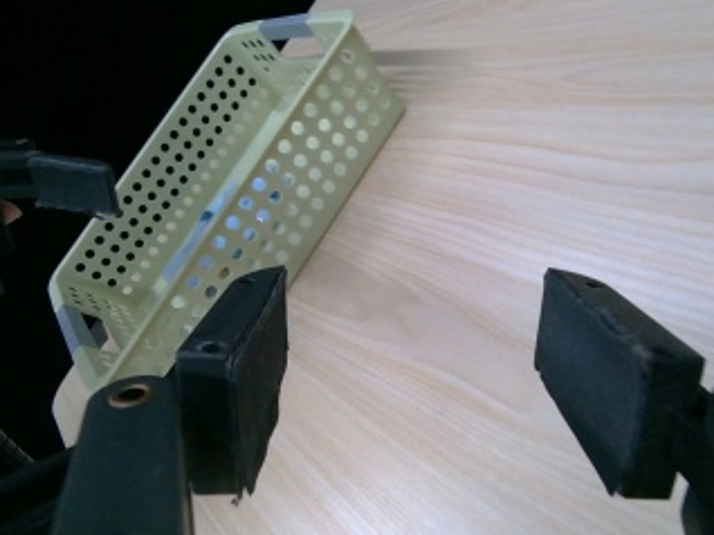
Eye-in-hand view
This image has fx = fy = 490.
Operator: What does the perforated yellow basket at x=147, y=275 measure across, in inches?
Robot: 11 in wide.
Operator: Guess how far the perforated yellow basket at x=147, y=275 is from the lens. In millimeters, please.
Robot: 482 mm, roughly.
